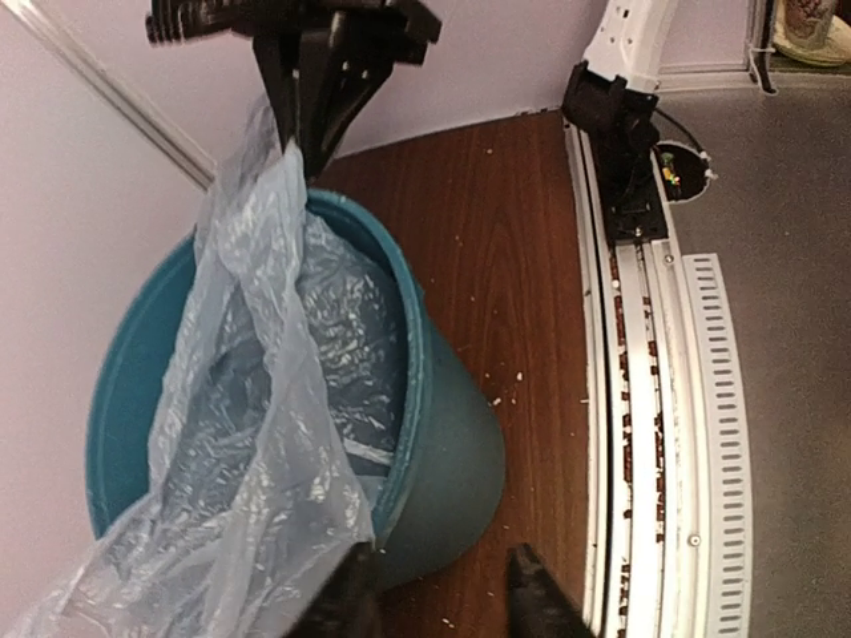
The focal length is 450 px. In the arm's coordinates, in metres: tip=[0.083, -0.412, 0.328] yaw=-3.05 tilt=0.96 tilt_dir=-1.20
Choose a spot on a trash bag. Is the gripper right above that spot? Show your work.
Trash bag: pixel (285, 379)
Spot straight below the gripper: (571, 549)
Gap right in the picture ≈ -0.072 m
Gap up in the picture ≈ 0.064 m
Picture right, in the arm's axes = (cos(yaw), sin(yaw)) = (cos(-3.05), sin(-3.05)) = (-0.996, -0.091)
Picture up, in the arm's axes = (-sin(yaw), cos(yaw)) = (0.091, -0.996)
Move = gap right × picture right + gap up × picture up = -0.072 × (-0.996, -0.091) + 0.064 × (0.091, -0.996) = (0.078, -0.057) m
Target = tip + move = (0.083, -0.412) + (0.078, -0.057) = (0.161, -0.469) m
Distance to move = √(0.078² + (-0.057)²) = 0.097 m
Lined up (within 0.02 m)? 0.097 ≥ 0.02, so no
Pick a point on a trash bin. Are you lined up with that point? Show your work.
Trash bin: pixel (442, 492)
Spot straight below the gripper: (571, 549)
Gap right in the picture ≈ -0.045 m
Gap up in the picture ≈ 0.034 m
Picture right, in the arm's axes = (cos(yaw), sin(yaw)) = (cos(-3.05), sin(-3.05)) = (-0.996, -0.091)
Picture up, in the arm's axes = (-sin(yaw), cos(yaw)) = (0.091, -0.996)
Move = gap right × picture right + gap up × picture up = -0.045 × (-0.996, -0.091) + 0.034 × (0.091, -0.996) = (0.048, -0.030) m
Target = tip + move = (0.083, -0.412) + (0.048, -0.030) = (0.131, -0.442) m
Distance to move = √(0.048² + (-0.030)²) = 0.057 m
Lined up (within 0.02 m)? 0.057 ≥ 0.02, so no
